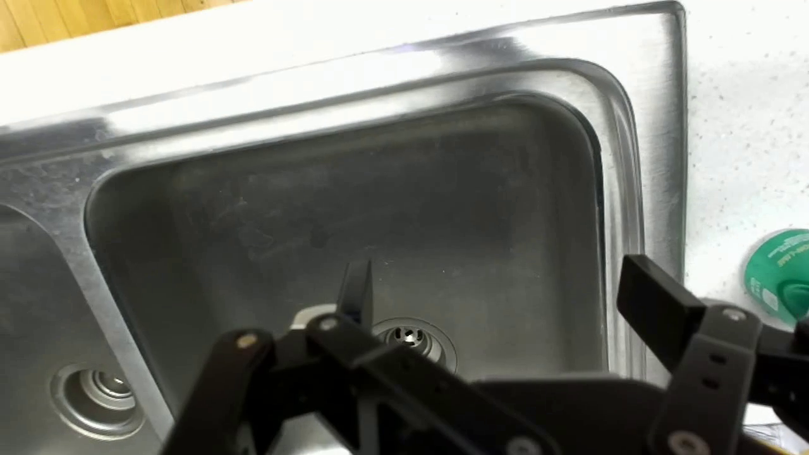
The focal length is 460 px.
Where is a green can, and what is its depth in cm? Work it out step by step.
Position in the image: (780, 271)
Edges: (775, 232), (775, 316)
Size in pixels = 316 - 232 = 84 px
Real size ≈ 5.4 cm
Depth = focal length * real size / size in pixels = 460 * 5.4 / 84 = 29.6 cm
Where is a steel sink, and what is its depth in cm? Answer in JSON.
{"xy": [664, 126], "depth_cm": 27.6}
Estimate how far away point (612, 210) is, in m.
0.303
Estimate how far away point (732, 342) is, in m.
0.101
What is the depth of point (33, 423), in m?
0.578
